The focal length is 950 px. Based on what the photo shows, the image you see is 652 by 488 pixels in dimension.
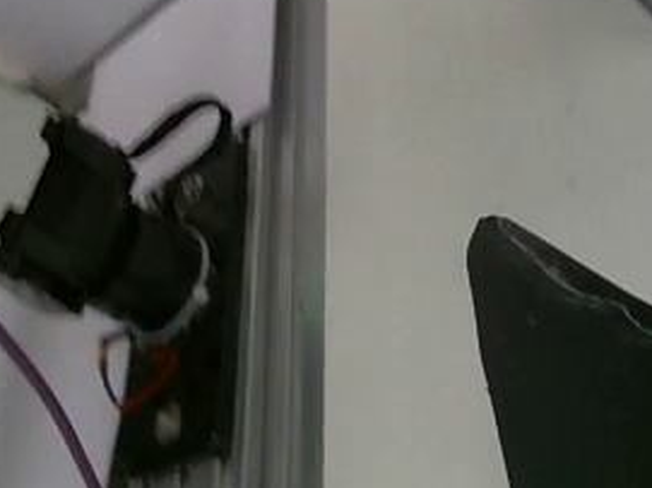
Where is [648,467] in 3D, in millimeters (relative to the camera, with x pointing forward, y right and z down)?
(89, 29, 20)

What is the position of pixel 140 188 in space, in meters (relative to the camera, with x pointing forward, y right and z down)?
(0.659, -0.131, -0.039)

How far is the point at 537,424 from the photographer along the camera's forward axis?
0.404 ft

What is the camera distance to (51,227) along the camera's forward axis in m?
0.429

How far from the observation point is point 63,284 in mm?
446

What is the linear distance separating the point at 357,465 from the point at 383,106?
0.619 feet

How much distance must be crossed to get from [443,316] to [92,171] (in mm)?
179

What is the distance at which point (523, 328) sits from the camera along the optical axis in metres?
0.128

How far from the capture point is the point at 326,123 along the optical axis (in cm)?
52.6

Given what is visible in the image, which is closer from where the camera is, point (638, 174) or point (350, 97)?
point (638, 174)

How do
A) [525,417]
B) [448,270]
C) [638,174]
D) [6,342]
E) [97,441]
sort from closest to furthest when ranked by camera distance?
[525,417]
[638,174]
[448,270]
[6,342]
[97,441]

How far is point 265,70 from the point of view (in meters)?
0.597

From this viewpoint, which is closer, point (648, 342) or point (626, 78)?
point (648, 342)

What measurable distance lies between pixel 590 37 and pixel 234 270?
0.220 metres

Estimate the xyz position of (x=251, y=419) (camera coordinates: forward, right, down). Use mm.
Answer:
(462, -36, 83)

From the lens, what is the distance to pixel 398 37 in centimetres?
51.3

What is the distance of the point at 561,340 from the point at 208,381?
38.8 centimetres

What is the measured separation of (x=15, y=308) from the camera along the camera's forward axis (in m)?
0.722

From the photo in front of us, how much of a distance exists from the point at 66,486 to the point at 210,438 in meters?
0.141

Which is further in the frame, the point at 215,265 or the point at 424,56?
the point at 215,265

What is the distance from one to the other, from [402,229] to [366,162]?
0.056 metres

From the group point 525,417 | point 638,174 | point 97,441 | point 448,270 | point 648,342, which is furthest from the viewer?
point 97,441

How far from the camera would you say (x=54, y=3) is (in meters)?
0.747
